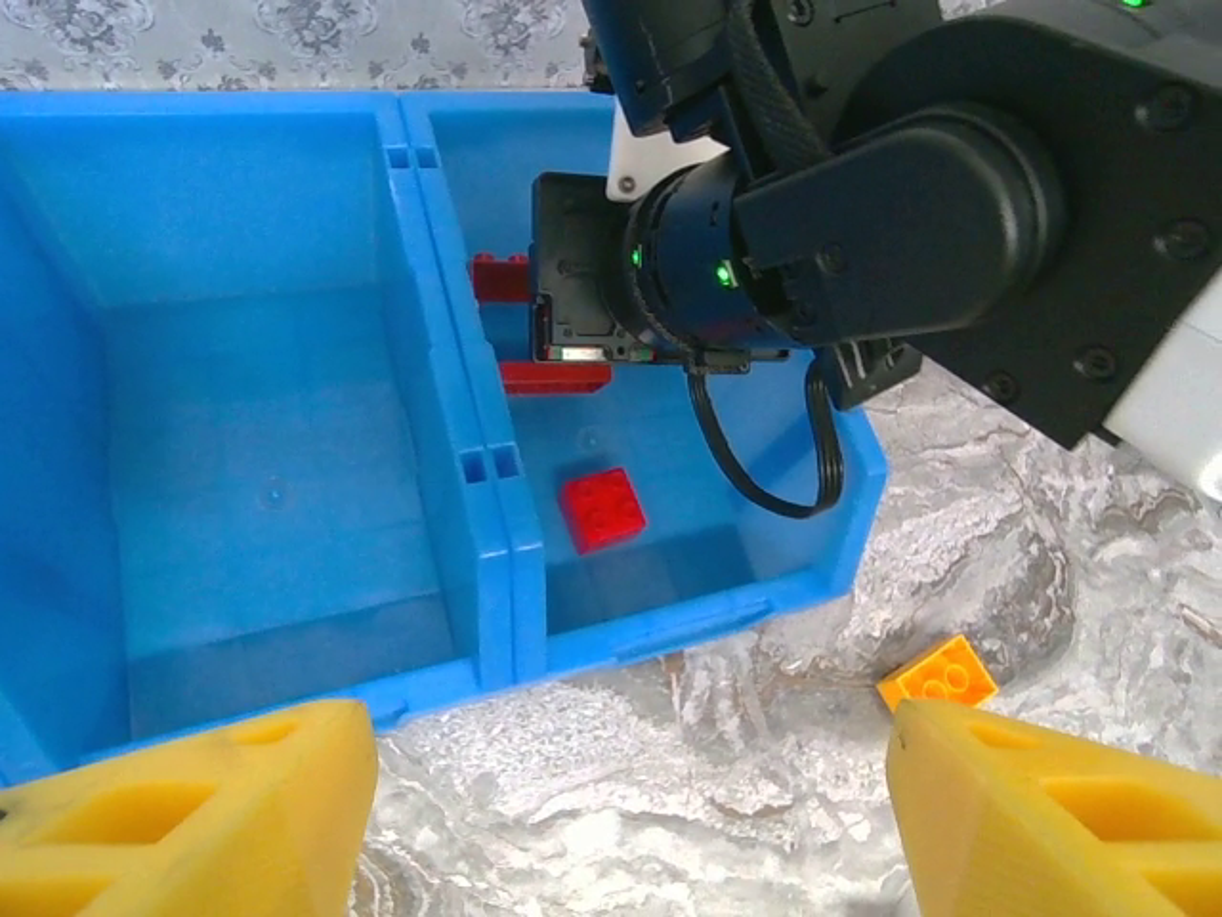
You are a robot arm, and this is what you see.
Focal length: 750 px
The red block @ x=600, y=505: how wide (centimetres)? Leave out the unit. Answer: 3.4
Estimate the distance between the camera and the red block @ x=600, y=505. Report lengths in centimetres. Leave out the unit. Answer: 35.3
